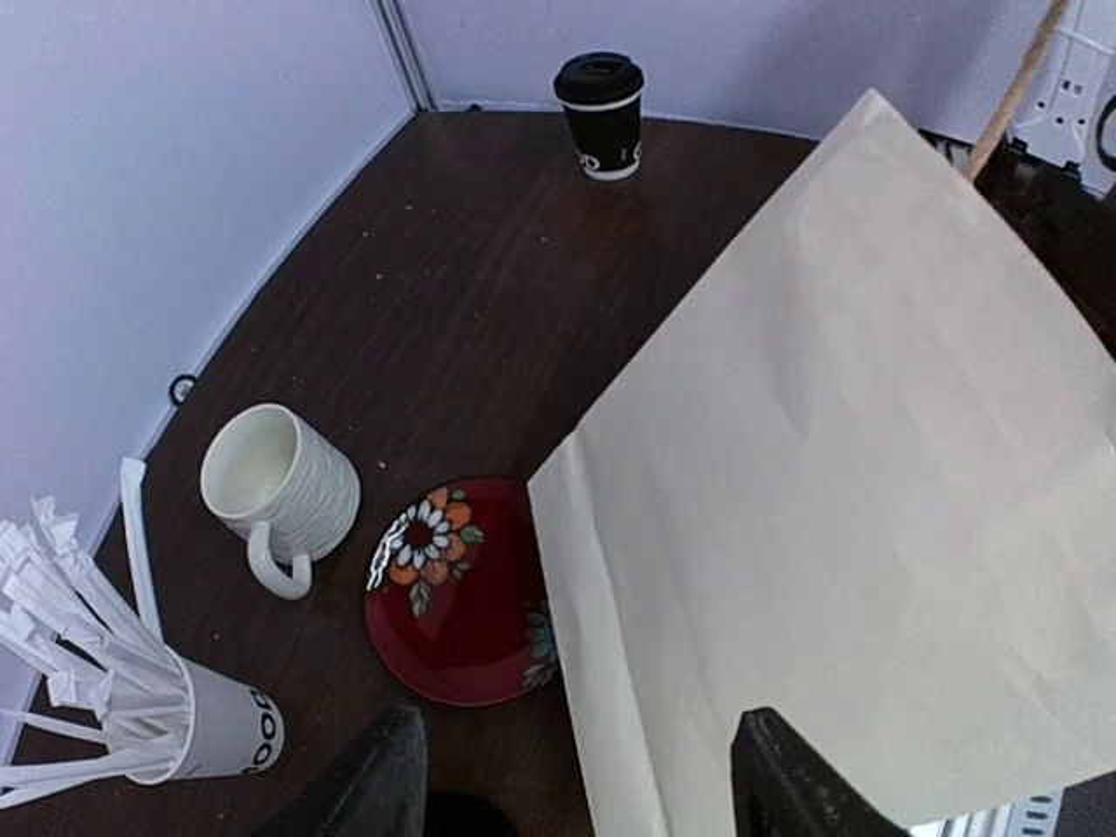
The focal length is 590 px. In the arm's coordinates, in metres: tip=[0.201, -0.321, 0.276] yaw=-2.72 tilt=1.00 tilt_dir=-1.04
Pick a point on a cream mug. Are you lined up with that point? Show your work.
Cream mug: pixel (272, 462)
Going straight down, the gripper lands at: (654, 759)
Gap right in the image ≈ -0.274 m
Gap up in the image ≈ 0.195 m
Image right, in the arm's axes = (cos(yaw), sin(yaw)) = (cos(-2.72), sin(-2.72)) = (-0.912, -0.409)
Image up, in the arm's axes = (-sin(yaw), cos(yaw)) = (0.409, -0.912)
Move = gap right × image right + gap up × image up = -0.274 × (-0.912, -0.409) + 0.195 × (0.409, -0.912) = (0.330, -0.066) m
Goal = tip + move = (0.201, -0.321) + (0.330, -0.066) = (0.531, -0.387) m
Distance to move = √(0.330² + (-0.066)²) = 0.337 m
Lined up (within 0.02 m)? 0.337 ≥ 0.02, so no
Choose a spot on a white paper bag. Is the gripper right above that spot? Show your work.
White paper bag: pixel (935, 379)
Going straight down, the gripper lands at: (654, 759)
Gap right in the image ≈ 0.096 m
Gap up in the image ≈ 0.084 m
Image right, in the arm's axes = (cos(yaw), sin(yaw)) = (cos(-2.72), sin(-2.72)) = (-0.912, -0.409)
Image up, in the arm's axes = (-sin(yaw), cos(yaw)) = (0.409, -0.912)
Move = gap right × image right + gap up × image up = 0.096 × (-0.912, -0.409) + 0.084 × (0.409, -0.912) = (-0.053, -0.116) m
Goal = tip + move = (0.201, -0.321) + (-0.053, -0.116) = (0.148, -0.437) m
Distance to move = √((-0.053)² + (-0.116)²) = 0.128 m
Lined up (within 0.02 m)? 0.128 ≥ 0.02, so no
